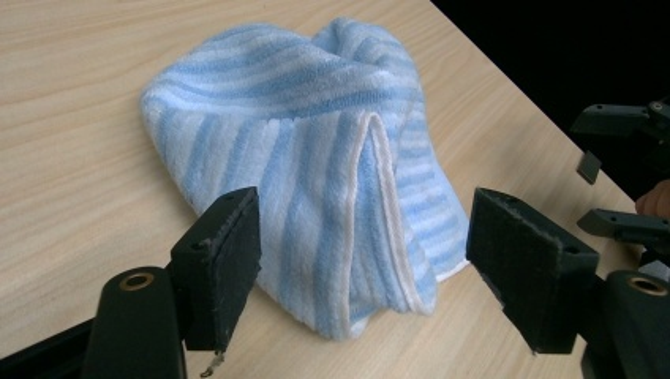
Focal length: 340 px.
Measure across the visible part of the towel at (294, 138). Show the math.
Physical size ≈ 17.8 cm
Edge pixels: (255, 24), (360, 330)
Size in pixels = √((360 − 255)² + (330 − 24)²) = 324 px
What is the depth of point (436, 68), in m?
0.344
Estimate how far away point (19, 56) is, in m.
0.190
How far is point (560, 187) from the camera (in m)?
0.325
